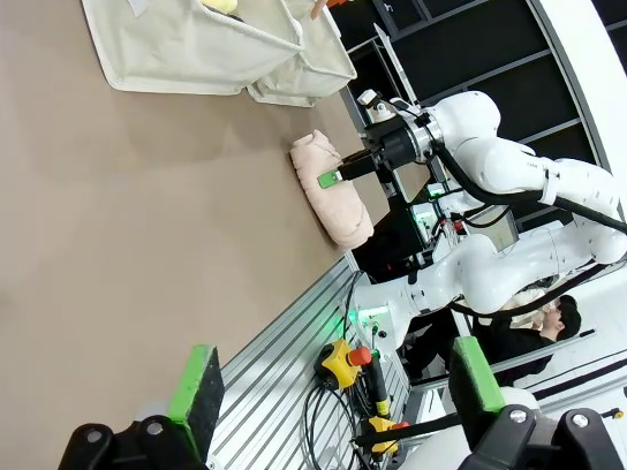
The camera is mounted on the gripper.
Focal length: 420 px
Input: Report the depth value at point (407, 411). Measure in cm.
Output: 116.0 cm
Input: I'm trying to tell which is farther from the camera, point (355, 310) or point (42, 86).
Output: point (355, 310)
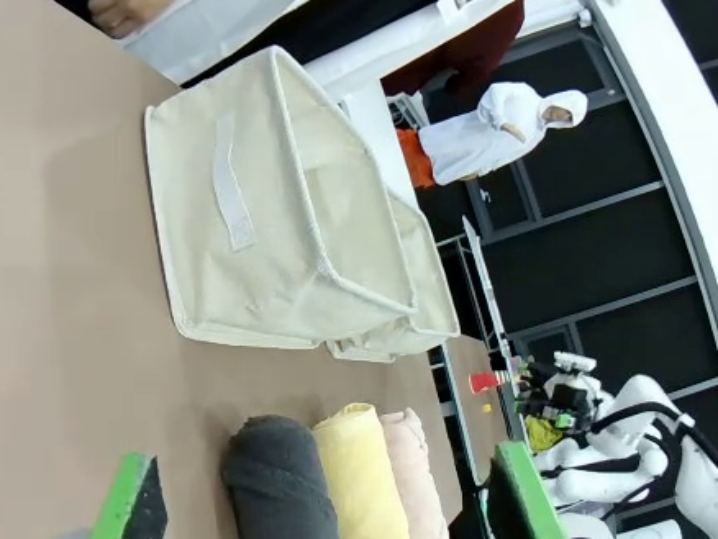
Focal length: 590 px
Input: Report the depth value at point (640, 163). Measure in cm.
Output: 446.0 cm
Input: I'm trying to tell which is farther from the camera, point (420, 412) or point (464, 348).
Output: point (464, 348)
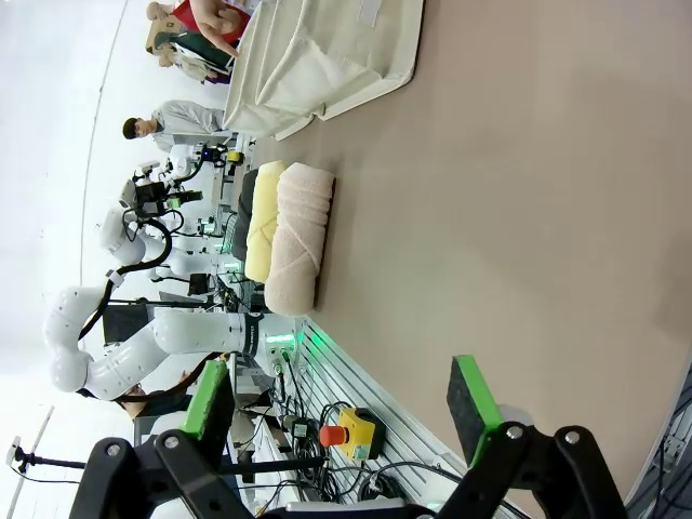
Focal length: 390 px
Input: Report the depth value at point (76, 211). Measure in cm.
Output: 433.4 cm
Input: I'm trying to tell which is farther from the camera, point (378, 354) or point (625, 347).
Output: point (378, 354)
